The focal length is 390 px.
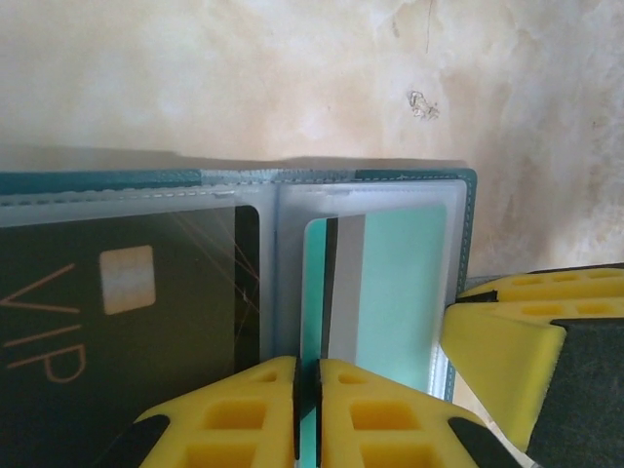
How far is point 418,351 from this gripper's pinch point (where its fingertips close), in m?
0.044

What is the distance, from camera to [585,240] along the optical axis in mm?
230

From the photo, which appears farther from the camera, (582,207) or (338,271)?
(582,207)

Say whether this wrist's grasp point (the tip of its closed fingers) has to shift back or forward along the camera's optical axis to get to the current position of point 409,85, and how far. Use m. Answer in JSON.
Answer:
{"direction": "forward", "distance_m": 0.018}

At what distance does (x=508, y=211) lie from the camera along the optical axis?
0.535ft

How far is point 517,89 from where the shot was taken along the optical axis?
15.0cm

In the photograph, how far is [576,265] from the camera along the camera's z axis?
0.229m

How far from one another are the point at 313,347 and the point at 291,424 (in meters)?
0.025

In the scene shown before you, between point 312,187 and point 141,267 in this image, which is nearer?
point 141,267

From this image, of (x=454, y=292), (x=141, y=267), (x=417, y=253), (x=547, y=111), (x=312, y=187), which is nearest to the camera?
(x=141, y=267)

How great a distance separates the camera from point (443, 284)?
0.402ft

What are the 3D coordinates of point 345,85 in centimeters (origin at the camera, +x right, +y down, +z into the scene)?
(1.0, -3.9, 9.7)

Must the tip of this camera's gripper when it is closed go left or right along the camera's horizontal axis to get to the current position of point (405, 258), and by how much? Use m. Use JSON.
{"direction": "right", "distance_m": 0.027}

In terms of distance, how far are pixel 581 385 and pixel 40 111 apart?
0.418 ft

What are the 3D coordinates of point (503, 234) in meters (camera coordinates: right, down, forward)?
(0.085, -0.001, 0.164)

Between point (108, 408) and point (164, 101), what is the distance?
5.5 centimetres

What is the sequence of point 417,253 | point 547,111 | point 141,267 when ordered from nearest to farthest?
point 141,267, point 417,253, point 547,111

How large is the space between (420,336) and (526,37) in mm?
124

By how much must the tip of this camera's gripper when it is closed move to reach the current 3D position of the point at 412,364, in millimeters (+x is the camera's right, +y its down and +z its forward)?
(33, 5, 26)

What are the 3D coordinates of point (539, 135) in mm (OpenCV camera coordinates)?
(104, -45, 169)

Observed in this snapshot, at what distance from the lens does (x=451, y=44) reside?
0.121 m

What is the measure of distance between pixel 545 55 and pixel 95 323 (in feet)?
0.623

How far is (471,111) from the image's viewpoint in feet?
0.438

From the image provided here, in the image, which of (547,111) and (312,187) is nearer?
(312,187)

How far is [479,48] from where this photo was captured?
5.11 inches

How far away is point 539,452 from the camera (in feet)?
0.324
